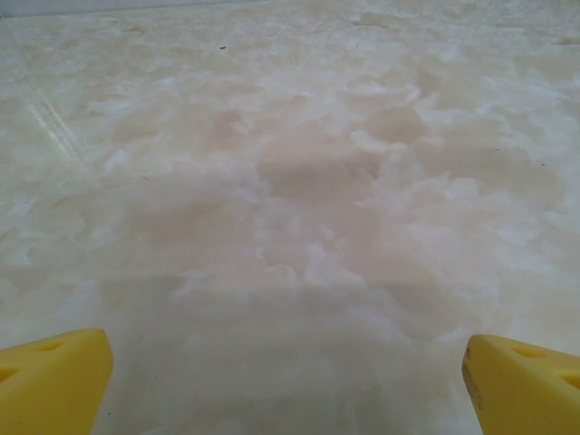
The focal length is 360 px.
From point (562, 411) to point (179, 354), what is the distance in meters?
0.128

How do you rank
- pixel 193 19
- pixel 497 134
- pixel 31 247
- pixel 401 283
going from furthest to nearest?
pixel 193 19 > pixel 497 134 > pixel 31 247 > pixel 401 283

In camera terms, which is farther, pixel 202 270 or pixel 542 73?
pixel 542 73

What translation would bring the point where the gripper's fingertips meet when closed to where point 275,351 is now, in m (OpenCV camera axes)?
(-0.004, 0.020, 0.054)

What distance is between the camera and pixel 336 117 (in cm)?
23.6

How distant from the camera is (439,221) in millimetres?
182

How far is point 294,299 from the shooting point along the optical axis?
0.528ft

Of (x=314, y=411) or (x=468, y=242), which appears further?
(x=468, y=242)

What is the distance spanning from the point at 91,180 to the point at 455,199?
0.209 m

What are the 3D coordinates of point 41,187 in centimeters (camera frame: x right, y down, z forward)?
(-14.6, -2.0, 21.2)

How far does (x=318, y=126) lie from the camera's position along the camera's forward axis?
0.759 feet

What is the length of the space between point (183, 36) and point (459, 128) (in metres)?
0.243

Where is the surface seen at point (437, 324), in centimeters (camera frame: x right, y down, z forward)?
(6.5, 4.4, 15.0)

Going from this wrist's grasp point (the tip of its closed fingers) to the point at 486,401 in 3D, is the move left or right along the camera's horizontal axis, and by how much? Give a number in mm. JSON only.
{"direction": "right", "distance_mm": 48}

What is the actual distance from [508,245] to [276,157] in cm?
13.2

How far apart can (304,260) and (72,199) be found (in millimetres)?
139

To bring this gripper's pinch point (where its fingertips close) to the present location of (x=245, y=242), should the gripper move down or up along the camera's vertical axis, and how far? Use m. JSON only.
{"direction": "up", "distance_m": 0.023}

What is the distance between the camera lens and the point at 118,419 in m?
0.135

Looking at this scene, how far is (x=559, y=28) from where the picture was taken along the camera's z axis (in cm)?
29.0

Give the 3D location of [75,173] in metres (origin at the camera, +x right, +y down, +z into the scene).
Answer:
(-0.128, -0.029, 0.217)

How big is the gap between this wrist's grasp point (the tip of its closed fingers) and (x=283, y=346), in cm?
5.8

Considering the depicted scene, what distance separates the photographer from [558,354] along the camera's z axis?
7.8 centimetres

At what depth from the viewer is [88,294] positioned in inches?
6.58

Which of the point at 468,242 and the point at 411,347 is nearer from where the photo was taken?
the point at 411,347

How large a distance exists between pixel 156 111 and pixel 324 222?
151 mm

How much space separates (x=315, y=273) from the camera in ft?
0.551

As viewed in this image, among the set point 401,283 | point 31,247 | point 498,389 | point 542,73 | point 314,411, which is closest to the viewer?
point 498,389
